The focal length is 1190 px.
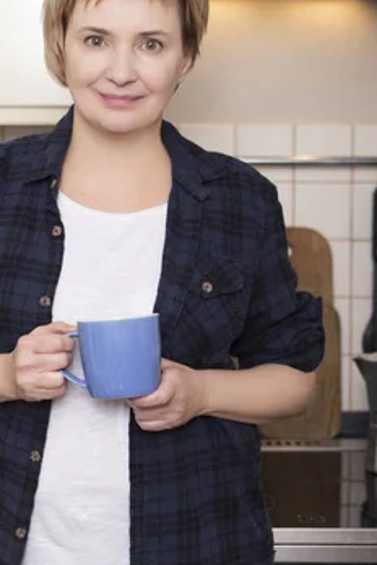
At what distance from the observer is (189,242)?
1207mm

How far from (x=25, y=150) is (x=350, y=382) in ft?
4.11

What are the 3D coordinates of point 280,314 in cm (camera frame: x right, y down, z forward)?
(10, 3, 128)

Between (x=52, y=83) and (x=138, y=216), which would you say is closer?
(x=138, y=216)

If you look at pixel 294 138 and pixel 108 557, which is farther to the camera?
pixel 294 138

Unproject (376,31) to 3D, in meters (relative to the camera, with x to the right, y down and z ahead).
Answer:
(0.36, -0.49, 2.32)

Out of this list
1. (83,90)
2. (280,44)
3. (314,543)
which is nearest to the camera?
(83,90)

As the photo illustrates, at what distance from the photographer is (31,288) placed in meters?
1.19

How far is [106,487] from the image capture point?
46.1 inches

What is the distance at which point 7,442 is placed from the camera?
121cm

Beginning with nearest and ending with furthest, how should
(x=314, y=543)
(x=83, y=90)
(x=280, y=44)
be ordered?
(x=83, y=90) → (x=314, y=543) → (x=280, y=44)

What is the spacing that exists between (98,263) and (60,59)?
22 cm

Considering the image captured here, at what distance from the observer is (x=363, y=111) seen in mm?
2334

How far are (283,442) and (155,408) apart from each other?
3.92 ft

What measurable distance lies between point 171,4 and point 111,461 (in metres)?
0.45

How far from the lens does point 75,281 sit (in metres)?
1.19

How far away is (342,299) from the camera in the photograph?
2355 millimetres

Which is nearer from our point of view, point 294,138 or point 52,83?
point 52,83

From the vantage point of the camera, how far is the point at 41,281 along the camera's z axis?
3.89 feet

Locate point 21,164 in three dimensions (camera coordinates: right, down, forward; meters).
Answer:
(-0.17, -0.12, 1.24)

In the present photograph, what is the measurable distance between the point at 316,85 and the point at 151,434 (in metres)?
1.29

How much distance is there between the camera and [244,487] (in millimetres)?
1247

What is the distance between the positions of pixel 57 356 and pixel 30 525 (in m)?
0.19
